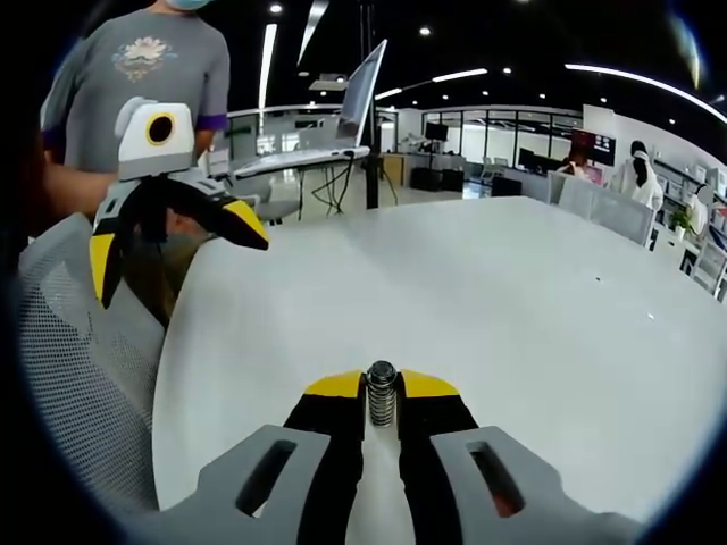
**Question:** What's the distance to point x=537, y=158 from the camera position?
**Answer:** Approx. 349 centimeters.

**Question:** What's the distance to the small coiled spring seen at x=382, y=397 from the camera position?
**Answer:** Approx. 11 centimeters.

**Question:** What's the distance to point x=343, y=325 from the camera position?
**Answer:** Approx. 22 centimeters.

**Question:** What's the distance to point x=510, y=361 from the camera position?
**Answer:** Approx. 17 centimeters.

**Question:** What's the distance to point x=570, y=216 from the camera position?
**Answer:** Approx. 70 centimeters.

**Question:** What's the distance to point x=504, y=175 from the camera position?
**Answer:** Approx. 395 centimeters.

